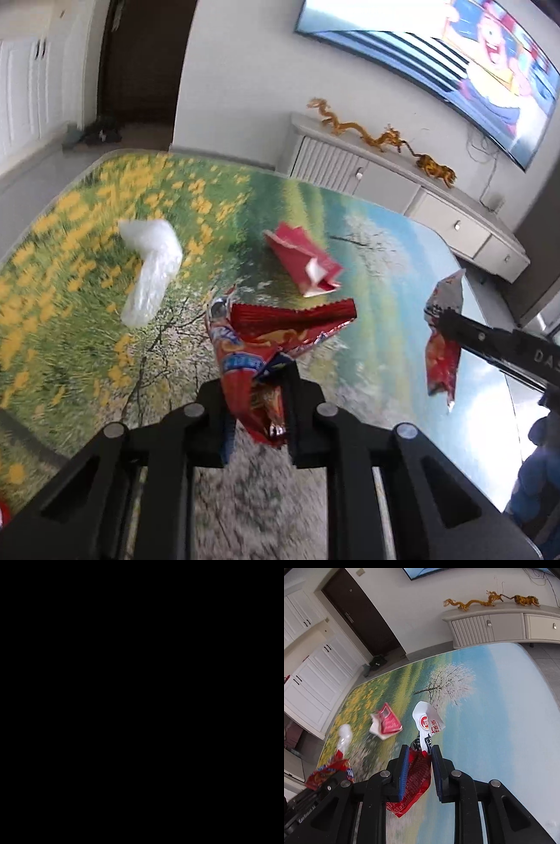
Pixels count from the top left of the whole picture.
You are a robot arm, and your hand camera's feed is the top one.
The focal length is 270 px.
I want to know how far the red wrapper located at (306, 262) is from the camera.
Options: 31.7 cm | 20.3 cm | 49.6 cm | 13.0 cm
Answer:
20.3 cm
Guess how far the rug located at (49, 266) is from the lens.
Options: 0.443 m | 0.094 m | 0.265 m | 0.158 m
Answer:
0.158 m
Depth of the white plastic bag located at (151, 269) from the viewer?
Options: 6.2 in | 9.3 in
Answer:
6.2 in
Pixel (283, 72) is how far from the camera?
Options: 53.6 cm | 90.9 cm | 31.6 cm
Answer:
90.9 cm
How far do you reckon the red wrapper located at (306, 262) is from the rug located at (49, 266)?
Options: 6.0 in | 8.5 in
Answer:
8.5 in
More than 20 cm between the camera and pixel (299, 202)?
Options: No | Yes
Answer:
Yes
